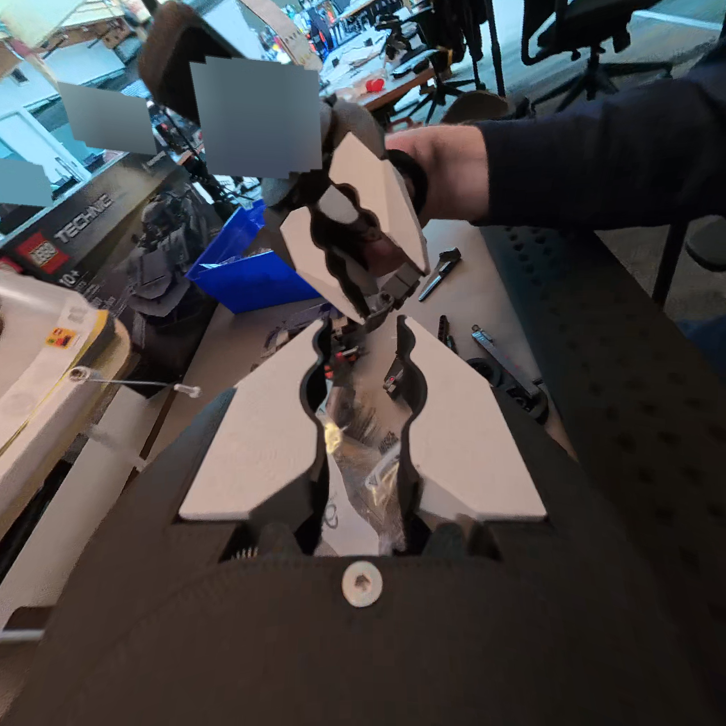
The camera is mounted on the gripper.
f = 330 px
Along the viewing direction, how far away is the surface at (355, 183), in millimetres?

Roughly 171 mm.

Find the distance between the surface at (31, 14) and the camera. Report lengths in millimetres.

Approximately 4210 mm.

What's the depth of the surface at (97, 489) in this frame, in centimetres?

Looks like 47 cm.

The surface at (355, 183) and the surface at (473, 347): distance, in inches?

Around 9 in.

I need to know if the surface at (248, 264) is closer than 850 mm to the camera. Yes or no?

Yes

